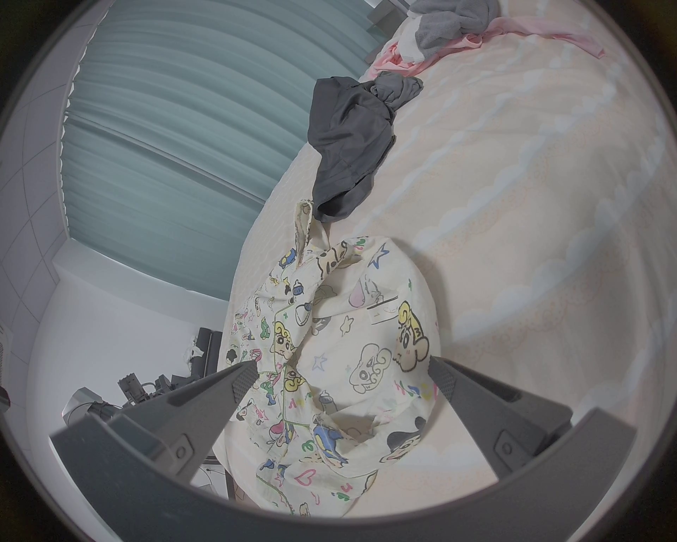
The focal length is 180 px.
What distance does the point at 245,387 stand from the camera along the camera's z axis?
0.08 meters

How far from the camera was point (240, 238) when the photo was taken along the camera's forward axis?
1674 millimetres

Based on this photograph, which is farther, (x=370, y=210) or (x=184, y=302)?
(x=184, y=302)

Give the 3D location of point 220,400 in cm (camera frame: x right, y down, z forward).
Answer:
(-4.8, 5.2, 5.6)

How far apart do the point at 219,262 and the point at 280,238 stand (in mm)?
1779

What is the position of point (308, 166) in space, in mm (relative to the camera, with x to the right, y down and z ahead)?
(-102, -361, 572)

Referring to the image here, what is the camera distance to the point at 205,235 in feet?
5.08

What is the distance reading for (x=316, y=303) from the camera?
0.20 metres

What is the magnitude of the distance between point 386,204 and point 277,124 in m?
1.34

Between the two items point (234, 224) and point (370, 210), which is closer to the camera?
point (370, 210)

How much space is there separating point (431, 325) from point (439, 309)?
2.1 cm

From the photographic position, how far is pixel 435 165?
0.16m

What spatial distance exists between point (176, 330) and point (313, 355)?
268.3 centimetres

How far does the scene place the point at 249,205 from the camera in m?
1.44

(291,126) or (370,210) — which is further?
(291,126)

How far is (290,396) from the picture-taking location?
0.610 ft

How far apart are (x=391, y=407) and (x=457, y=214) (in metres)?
0.15

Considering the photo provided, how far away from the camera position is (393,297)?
0.14 m

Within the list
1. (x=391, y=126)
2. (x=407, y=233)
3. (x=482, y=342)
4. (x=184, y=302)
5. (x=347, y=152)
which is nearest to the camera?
(x=482, y=342)

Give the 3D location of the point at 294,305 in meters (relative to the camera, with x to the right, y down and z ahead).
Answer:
(-0.050, 0.039, 0.204)

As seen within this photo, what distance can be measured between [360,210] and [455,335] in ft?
0.62

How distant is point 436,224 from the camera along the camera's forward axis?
141mm

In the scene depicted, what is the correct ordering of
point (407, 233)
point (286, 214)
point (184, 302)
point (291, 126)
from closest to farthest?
point (407, 233) → point (286, 214) → point (291, 126) → point (184, 302)
